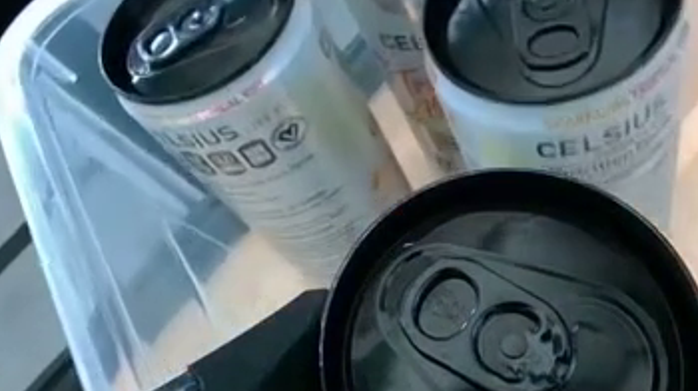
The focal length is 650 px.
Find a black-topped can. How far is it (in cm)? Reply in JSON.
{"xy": [553, 14], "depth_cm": 13.6}
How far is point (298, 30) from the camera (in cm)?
15.1
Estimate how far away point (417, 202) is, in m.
0.100
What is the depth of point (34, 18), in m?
0.195
